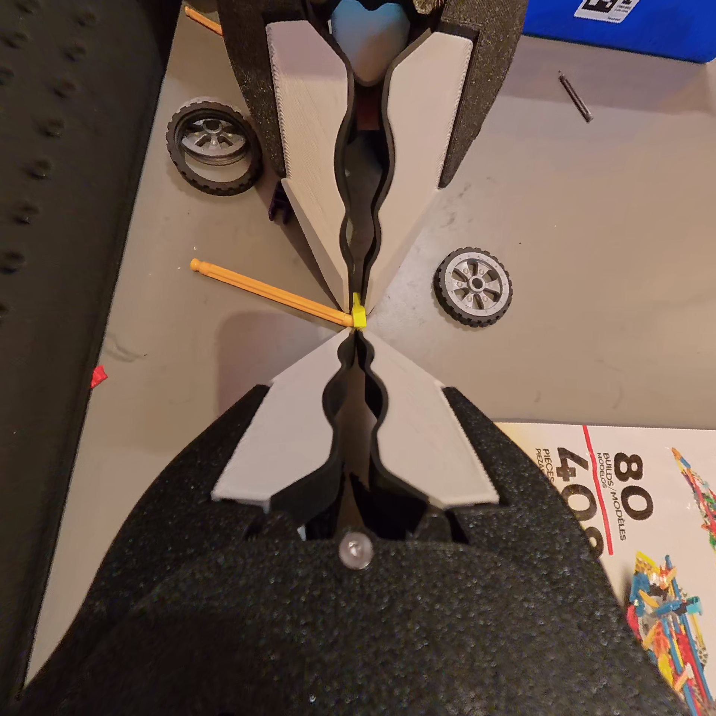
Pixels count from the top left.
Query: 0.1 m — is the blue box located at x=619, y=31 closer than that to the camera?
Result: no
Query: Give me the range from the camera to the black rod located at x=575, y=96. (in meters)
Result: It's roughly 0.220 m from the lens.
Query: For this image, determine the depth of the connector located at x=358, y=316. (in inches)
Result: Around 5.9 in.
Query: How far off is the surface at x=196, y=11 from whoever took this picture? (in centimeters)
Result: Somewhere near 17.8 cm.
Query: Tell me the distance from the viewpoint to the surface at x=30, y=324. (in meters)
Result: Maybe 0.116 m.
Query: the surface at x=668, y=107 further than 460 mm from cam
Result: no
